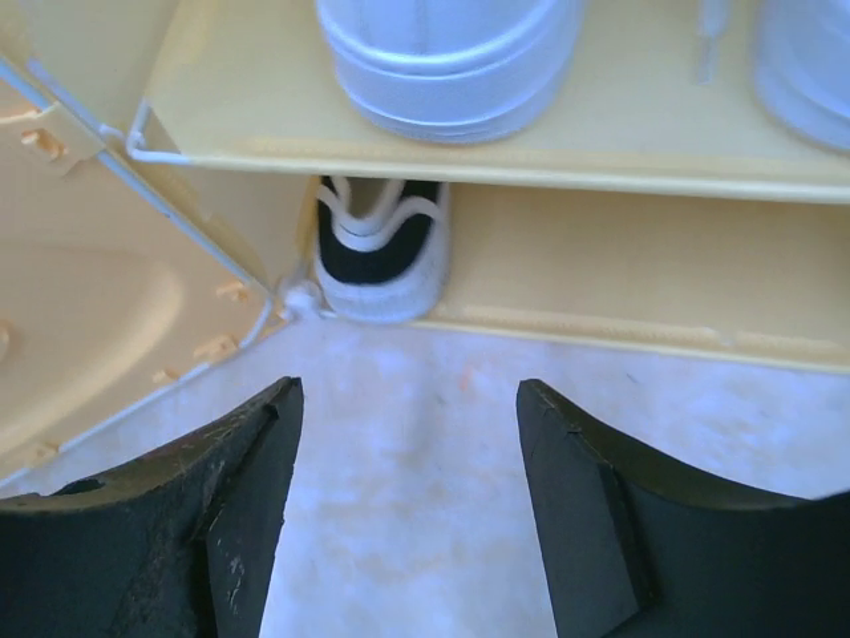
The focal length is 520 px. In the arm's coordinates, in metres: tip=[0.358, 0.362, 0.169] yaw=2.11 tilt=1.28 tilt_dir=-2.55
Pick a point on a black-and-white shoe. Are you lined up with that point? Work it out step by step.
Black-and-white shoe: pixel (381, 238)
Where the gripper would land if lowered vertically: (463, 463)
Gap right in the picture ~ -0.026 m
Gap up in the picture ~ 0.093 m
Picture right, in the arm's axes = (cos(yaw), sin(yaw)) = (cos(2.11), sin(2.11)) = (-0.513, 0.858)
Picture up, in the arm's axes = (-sin(yaw), cos(yaw)) = (-0.858, -0.513)
Move = gap right * picture right + gap up * picture up = -0.026 * (-0.513, 0.858) + 0.093 * (-0.858, -0.513) = (-0.066, -0.070) m
Goal = tip + move = (0.358, 0.362) + (-0.066, -0.070) = (0.292, 0.292) m
Length of the move = sqrt((-0.066)**2 + (-0.070)**2) = 0.096 m
Lined up (within 0.02 m)? 0.096 >= 0.02, so no
